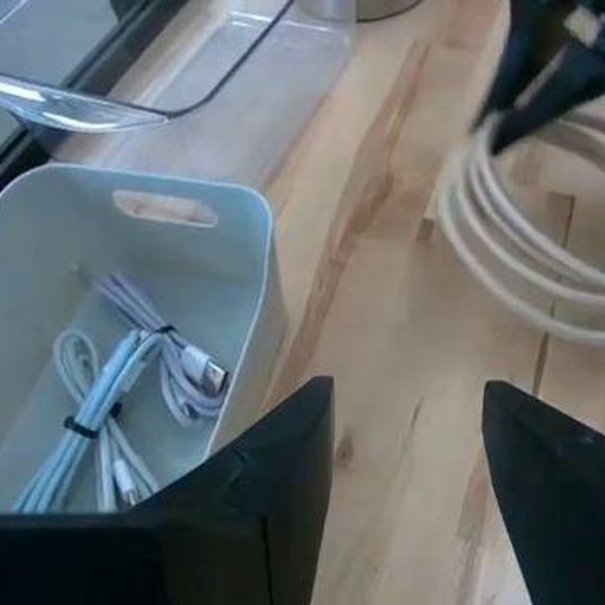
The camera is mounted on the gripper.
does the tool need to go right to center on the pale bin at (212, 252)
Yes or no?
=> no
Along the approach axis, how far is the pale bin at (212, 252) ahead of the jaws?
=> ~188 mm
